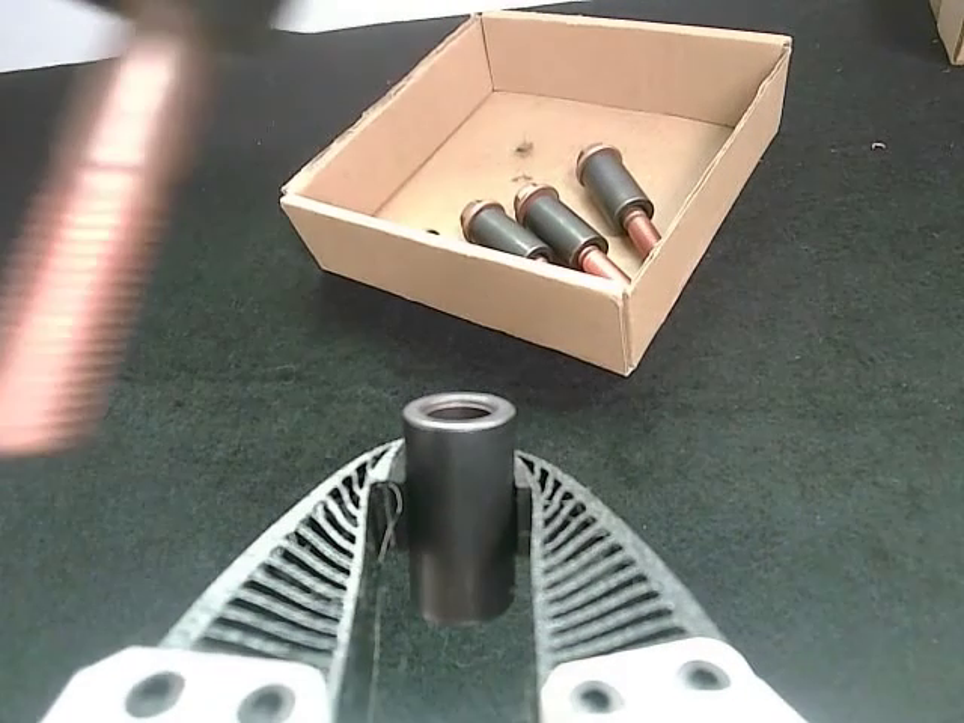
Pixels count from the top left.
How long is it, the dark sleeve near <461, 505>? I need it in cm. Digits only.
3.9

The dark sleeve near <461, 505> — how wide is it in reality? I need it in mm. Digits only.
18

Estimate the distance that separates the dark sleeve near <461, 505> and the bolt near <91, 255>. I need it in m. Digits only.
0.332

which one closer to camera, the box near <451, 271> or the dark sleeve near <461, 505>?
dark sleeve

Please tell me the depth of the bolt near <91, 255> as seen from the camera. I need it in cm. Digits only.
36.4

